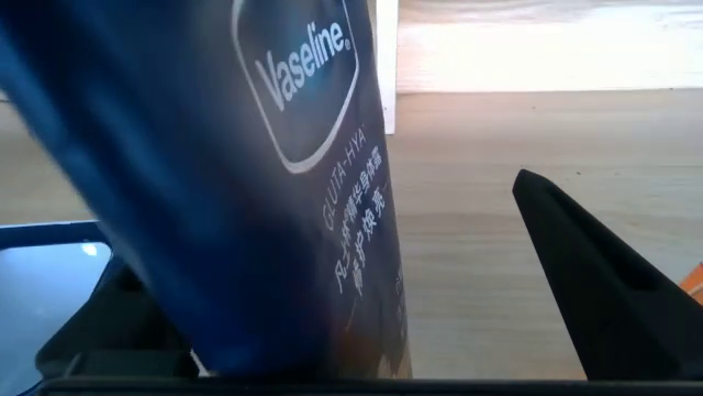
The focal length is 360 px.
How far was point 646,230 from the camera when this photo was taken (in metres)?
0.235

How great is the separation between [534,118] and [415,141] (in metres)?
0.122

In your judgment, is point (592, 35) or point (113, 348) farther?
point (592, 35)

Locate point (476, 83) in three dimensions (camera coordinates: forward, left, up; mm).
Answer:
(412, -145, 130)

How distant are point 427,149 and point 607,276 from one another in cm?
25.0

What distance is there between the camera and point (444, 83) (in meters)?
0.414

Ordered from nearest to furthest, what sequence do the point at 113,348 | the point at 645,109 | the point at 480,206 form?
the point at 113,348 → the point at 480,206 → the point at 645,109

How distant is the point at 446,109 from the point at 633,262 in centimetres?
31.0

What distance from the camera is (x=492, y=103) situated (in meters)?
0.374

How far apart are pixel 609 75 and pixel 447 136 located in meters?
0.216

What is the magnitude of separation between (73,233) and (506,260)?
0.233 metres

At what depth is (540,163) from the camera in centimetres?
29.5

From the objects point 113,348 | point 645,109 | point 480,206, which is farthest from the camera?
point 645,109

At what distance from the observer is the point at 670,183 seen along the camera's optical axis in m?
0.268

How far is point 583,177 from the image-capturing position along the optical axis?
278 mm

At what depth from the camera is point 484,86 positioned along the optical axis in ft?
1.354

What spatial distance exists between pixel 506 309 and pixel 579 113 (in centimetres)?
25.0

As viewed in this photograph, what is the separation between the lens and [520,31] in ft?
1.225

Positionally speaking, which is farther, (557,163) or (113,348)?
(557,163)

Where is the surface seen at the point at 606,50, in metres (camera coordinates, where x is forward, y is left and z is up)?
(0.376, -0.271, 0.154)

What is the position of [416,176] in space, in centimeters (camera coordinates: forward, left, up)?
(29.2, -5.4, 1.6)

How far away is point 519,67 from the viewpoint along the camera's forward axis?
39.7 cm
